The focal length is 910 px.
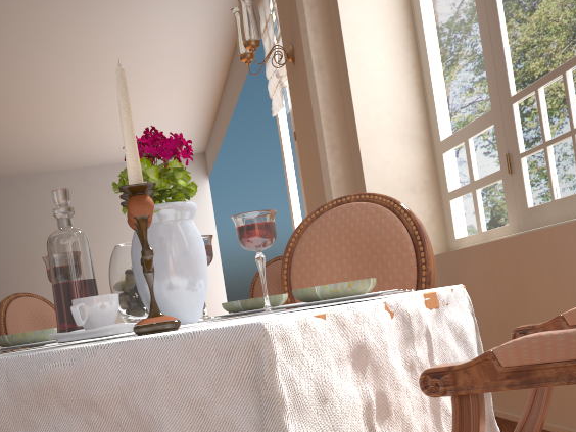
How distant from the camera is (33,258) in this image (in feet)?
59.6

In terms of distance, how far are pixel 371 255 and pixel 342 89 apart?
2.40 metres

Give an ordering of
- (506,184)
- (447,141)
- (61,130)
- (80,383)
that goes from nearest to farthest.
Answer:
(80,383) → (506,184) → (447,141) → (61,130)

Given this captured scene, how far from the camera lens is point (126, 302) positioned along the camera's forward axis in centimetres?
138

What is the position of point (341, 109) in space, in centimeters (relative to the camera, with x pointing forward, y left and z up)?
(445, -26, 51)

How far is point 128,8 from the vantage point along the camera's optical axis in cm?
979

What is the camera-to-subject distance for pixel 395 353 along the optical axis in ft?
3.75

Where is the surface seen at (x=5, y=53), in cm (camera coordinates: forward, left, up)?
(1064, 325, 185)

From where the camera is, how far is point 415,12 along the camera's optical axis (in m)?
4.32

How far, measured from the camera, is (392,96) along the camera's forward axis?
4304 millimetres

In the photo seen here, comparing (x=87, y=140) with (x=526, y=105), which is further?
(x=87, y=140)

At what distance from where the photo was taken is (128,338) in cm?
103

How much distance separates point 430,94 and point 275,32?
163 inches

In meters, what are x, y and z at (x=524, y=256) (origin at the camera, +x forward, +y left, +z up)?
(3.04, -0.79, -0.14)

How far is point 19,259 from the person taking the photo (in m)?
18.1

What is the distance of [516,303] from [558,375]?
2.35m

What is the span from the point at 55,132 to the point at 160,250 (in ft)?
46.8

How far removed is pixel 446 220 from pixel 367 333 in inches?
128

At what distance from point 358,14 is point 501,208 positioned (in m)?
1.28

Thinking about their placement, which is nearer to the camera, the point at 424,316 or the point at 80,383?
the point at 80,383

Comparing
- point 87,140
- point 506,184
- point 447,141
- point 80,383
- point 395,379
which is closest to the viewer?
point 80,383

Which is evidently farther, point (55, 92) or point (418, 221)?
point (55, 92)

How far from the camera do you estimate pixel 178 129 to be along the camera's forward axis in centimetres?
1622
